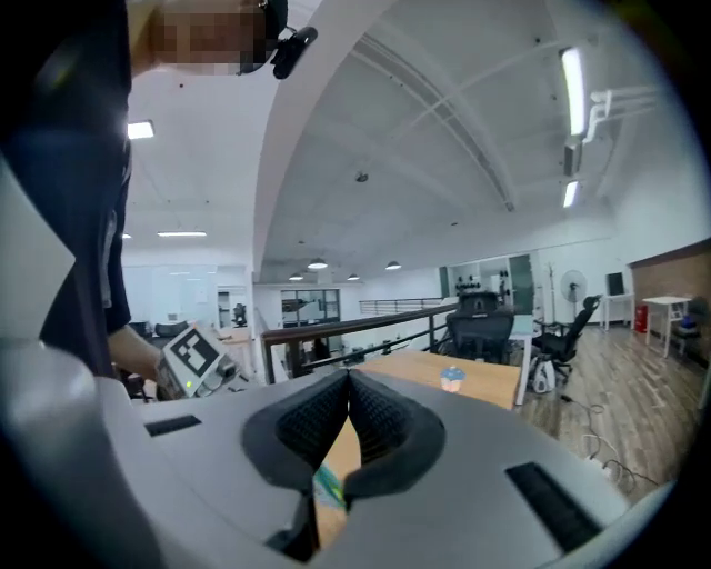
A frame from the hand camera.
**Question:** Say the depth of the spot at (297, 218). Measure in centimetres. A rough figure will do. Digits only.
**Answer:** 400

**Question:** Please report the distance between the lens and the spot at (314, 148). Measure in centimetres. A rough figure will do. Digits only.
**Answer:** 210

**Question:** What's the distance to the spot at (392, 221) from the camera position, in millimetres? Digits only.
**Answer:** 4652

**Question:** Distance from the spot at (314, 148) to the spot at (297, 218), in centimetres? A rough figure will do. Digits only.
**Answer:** 211

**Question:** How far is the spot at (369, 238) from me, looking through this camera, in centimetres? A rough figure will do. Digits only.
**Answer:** 555

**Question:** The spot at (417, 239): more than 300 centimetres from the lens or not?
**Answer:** yep

